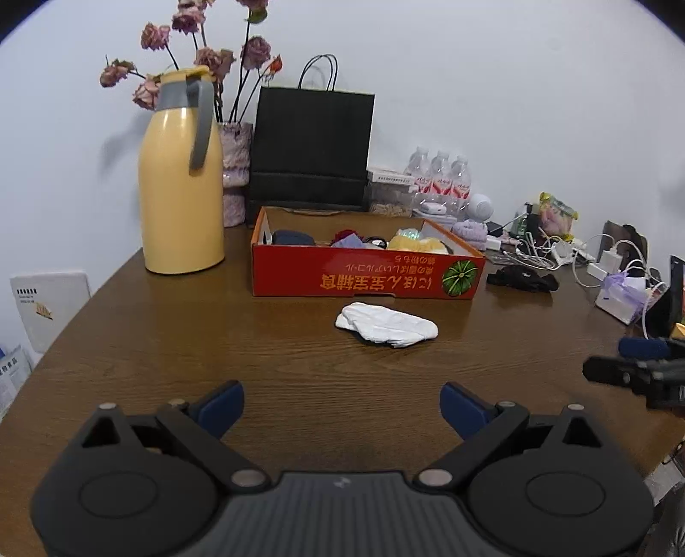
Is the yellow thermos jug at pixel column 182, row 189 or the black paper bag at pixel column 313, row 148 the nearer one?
the yellow thermos jug
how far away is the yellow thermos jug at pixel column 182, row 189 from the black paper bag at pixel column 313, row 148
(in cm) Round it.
about 34 cm
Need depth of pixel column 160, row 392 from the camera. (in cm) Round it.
about 24 cm
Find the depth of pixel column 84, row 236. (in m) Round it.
about 0.69 m
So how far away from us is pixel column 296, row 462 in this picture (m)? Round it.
about 0.20 m
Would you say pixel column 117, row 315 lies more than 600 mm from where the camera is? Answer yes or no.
no
